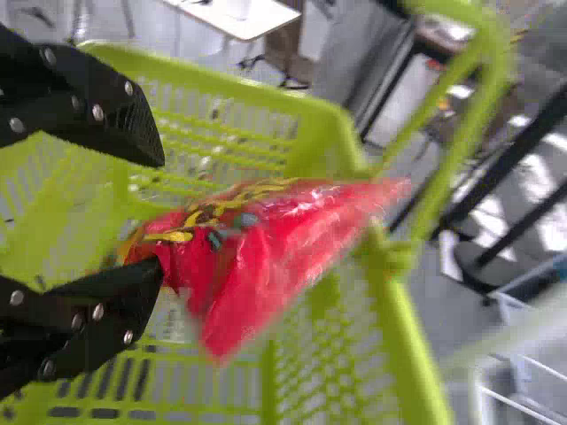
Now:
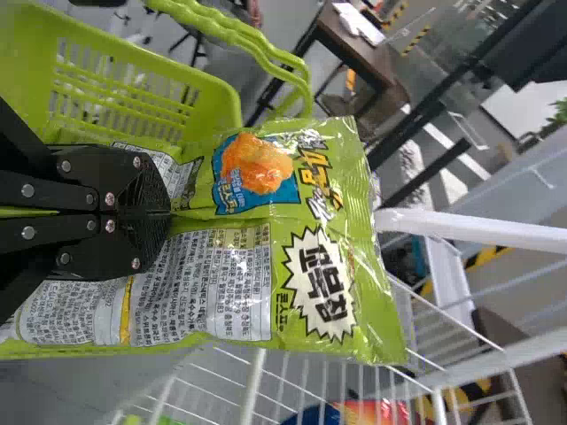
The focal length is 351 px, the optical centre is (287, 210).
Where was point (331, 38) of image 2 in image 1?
[434, 49]
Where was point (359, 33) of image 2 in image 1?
[462, 39]
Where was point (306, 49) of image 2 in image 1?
[405, 67]
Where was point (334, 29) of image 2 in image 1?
[434, 39]
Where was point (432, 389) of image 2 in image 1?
out of view
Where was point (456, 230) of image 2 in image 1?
out of view
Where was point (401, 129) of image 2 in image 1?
[525, 138]
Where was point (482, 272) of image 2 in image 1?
out of view
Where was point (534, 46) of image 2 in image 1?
out of view
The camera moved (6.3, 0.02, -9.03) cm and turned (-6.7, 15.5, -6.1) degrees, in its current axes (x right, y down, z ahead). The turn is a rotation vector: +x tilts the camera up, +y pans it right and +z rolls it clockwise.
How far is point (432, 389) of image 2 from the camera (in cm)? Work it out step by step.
Same point in image 1: out of view, so can't triangulate
Depth ≈ 43.2 cm
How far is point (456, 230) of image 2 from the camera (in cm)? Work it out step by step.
Same point in image 1: out of view, so can't triangulate
Depth ≈ 27.5 cm
